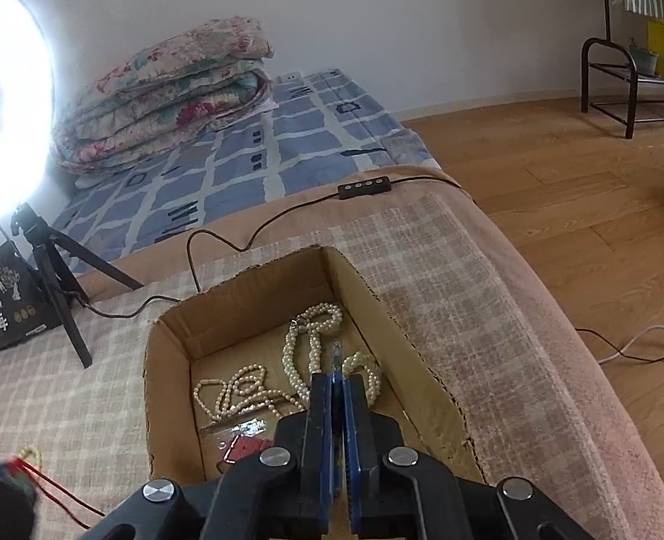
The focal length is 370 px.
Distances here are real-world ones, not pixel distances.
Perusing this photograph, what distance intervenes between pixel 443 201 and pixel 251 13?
1.27 m

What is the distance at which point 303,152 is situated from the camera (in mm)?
691

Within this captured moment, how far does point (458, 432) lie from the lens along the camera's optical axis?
0.18m

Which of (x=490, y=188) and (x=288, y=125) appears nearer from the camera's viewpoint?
(x=288, y=125)

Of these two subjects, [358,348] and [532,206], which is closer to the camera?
[358,348]

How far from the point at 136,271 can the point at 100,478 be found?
0.31m

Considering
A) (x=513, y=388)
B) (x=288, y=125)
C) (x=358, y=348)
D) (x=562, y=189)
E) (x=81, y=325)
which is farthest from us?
(x=562, y=189)

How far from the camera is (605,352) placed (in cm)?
54.5

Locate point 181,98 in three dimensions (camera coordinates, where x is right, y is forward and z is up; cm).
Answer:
(-43.1, 93.2, 49.9)

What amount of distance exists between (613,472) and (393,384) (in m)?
0.17

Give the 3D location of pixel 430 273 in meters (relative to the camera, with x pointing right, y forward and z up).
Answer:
(0.092, 0.338, -0.003)

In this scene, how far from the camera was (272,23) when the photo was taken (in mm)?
1218

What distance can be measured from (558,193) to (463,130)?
1.865 ft

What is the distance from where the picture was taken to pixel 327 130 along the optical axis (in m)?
0.77

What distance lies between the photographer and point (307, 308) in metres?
0.33

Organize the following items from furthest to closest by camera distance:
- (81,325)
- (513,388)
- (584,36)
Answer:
(584,36), (81,325), (513,388)

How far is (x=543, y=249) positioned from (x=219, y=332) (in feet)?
2.52

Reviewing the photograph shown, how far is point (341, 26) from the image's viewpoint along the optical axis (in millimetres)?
1264

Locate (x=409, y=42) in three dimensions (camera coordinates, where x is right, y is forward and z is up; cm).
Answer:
(32.5, 132.8, 95.8)

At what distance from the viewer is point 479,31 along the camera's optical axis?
4.276ft

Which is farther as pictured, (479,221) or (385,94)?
(385,94)

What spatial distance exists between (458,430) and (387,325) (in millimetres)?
85

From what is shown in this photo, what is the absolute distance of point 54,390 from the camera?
34.2 cm
